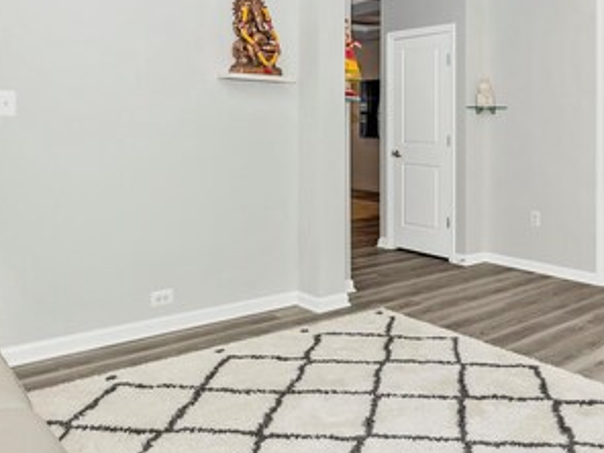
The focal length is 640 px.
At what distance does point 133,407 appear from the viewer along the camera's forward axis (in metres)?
2.80

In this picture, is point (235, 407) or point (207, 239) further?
point (207, 239)

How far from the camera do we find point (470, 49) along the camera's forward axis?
16.4ft

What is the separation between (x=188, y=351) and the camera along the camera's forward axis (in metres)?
3.42

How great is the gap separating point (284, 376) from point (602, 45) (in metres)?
3.12

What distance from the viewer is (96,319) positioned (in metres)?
3.56

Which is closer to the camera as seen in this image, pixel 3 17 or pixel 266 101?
pixel 3 17

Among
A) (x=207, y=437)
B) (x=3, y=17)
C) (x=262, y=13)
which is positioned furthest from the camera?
(x=262, y=13)

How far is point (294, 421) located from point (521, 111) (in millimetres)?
3288

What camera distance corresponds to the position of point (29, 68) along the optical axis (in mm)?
3205

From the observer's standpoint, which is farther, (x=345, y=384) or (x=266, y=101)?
(x=266, y=101)

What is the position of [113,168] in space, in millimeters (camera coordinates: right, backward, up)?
(-944, -3485, 320)

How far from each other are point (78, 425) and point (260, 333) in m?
1.17

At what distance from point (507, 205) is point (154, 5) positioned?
3.11 m

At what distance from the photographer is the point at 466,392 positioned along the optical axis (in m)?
2.76

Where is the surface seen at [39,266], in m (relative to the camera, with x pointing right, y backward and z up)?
(-1.22, -3.36, -0.16)

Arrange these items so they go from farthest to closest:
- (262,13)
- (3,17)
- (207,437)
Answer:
(262,13), (3,17), (207,437)

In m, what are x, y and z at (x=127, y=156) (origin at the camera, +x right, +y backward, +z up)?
(-0.88, -3.51, 0.39)

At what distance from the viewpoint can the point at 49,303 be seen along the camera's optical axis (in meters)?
3.43

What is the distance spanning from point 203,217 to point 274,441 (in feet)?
5.37

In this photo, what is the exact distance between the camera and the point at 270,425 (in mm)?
2578

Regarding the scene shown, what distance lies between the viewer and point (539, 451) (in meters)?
2.25

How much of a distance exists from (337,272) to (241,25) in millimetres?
1611
